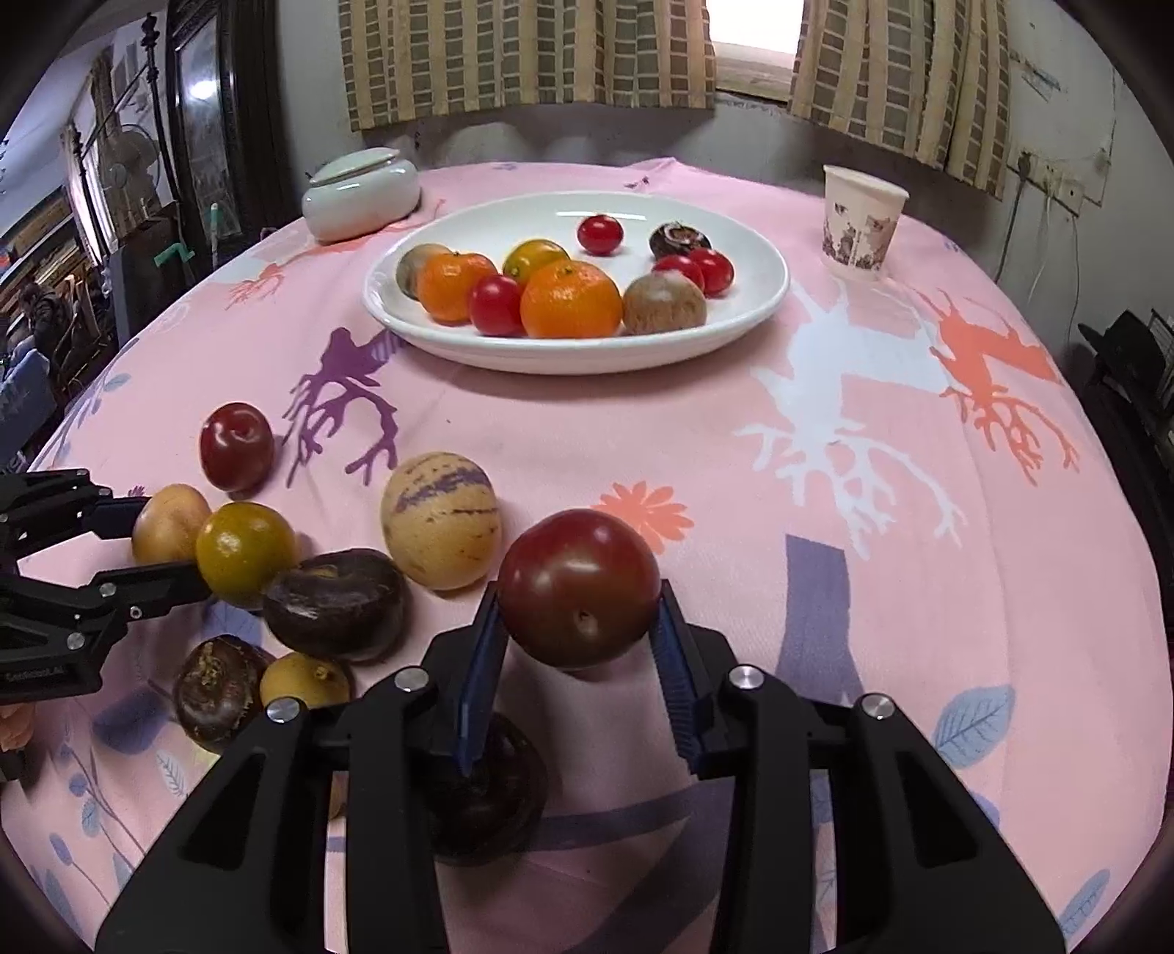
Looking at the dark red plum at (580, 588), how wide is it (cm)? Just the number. 3.9
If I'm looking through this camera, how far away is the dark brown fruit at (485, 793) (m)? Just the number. 0.083
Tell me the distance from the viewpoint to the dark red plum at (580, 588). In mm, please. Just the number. 97
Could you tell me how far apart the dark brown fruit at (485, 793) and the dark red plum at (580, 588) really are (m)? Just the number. 0.054
